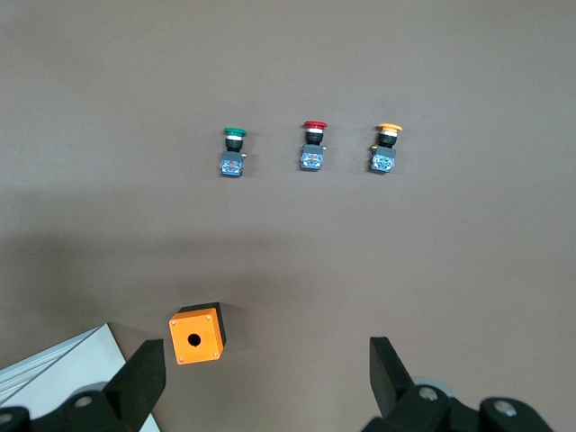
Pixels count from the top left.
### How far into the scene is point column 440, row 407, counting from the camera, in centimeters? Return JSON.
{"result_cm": 9.8}

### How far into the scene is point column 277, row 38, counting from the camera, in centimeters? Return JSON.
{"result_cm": 58.1}

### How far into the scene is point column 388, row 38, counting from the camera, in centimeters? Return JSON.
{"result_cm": 57.9}

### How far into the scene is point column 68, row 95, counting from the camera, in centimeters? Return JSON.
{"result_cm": 59.8}

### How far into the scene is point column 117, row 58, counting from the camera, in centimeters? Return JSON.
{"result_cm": 58.9}

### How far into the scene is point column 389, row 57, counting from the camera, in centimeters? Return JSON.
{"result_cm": 58.3}

